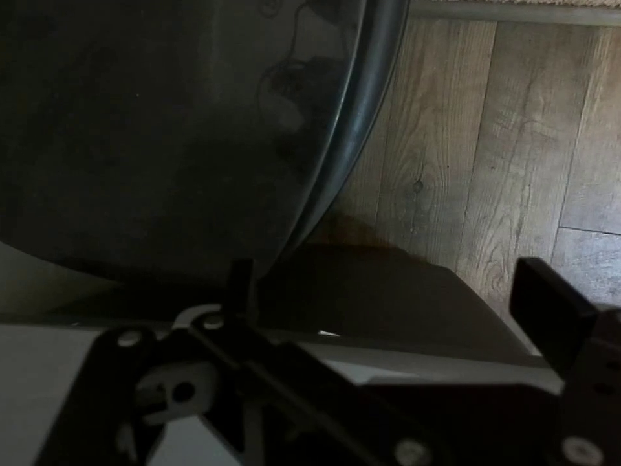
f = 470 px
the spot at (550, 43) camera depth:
84.6 cm
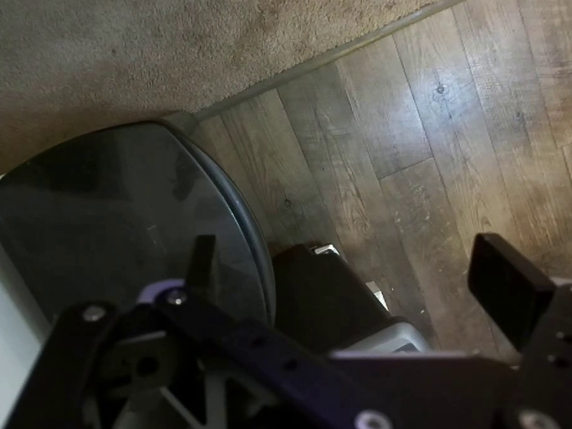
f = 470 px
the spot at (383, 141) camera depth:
129.2 cm
